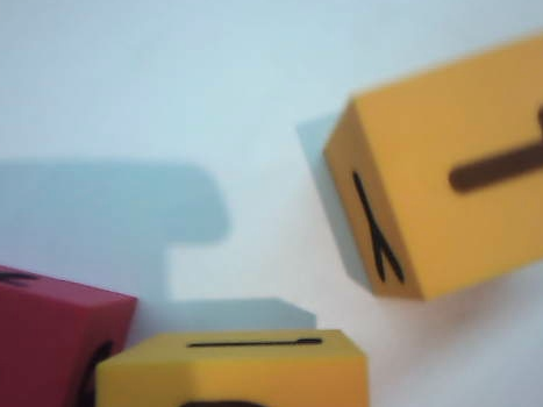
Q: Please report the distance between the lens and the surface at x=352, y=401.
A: 9.5 cm
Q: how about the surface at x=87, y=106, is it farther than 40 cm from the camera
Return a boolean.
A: false
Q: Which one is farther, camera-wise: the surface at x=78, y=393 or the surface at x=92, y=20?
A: the surface at x=92, y=20
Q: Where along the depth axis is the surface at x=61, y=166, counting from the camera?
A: 16.7 cm
